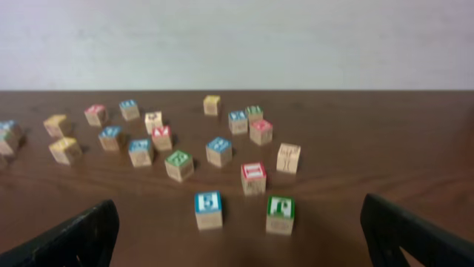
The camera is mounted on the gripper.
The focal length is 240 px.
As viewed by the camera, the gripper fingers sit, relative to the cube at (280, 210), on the left.
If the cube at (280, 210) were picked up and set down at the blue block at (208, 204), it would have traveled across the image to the left.
